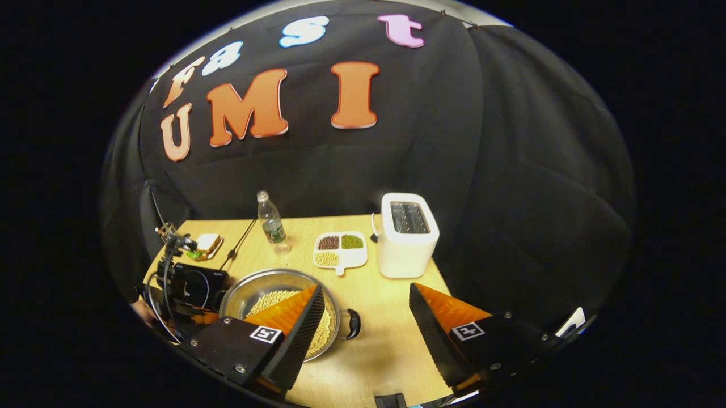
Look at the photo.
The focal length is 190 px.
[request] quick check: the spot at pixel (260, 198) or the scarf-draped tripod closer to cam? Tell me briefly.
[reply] I can't find the scarf-draped tripod in this picture.
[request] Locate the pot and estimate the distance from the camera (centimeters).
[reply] (255, 281), 31.7 centimetres
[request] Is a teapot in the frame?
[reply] No
